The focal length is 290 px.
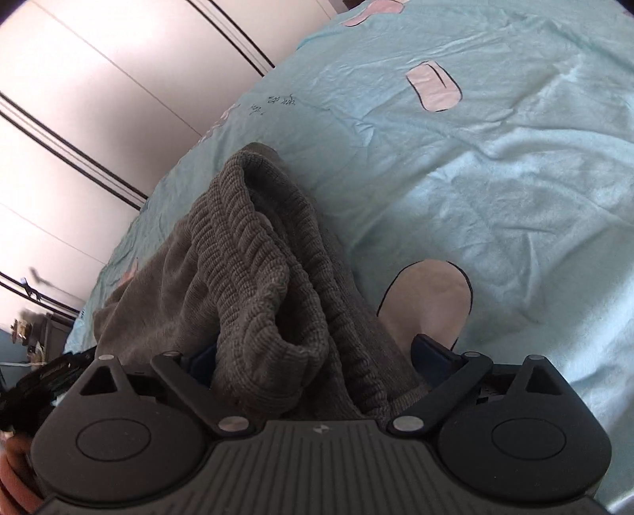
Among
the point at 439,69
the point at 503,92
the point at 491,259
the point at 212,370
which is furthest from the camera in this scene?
the point at 439,69

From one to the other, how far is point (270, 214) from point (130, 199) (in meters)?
1.32

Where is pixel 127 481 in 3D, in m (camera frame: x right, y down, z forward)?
(-0.034, 0.037, 0.033)

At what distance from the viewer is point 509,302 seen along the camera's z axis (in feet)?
0.40

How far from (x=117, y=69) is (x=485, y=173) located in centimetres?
129.0

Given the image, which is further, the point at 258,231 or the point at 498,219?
the point at 498,219

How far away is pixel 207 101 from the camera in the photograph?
3.427 feet

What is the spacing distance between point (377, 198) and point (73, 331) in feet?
2.70

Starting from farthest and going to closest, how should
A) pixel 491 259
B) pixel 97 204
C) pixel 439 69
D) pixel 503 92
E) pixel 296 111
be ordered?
1. pixel 97 204
2. pixel 296 111
3. pixel 439 69
4. pixel 503 92
5. pixel 491 259

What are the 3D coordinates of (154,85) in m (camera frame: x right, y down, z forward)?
(-0.679, -0.733, 0.876)

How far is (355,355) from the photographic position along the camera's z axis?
0.12 m

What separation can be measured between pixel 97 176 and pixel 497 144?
1.40 metres

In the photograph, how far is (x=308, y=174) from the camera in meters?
0.24

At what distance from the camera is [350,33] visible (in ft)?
1.10

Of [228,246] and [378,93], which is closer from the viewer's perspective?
[228,246]

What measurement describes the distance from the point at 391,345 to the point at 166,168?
1330 millimetres

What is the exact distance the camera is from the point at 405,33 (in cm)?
25.9

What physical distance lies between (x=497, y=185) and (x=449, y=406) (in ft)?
0.46

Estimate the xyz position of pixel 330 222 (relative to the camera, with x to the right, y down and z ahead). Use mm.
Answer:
(5, -33, 210)

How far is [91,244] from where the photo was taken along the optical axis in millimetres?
1114

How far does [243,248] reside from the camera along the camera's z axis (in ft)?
0.39

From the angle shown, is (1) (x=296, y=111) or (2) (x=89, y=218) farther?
(2) (x=89, y=218)

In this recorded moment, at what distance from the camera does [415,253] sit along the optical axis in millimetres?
163
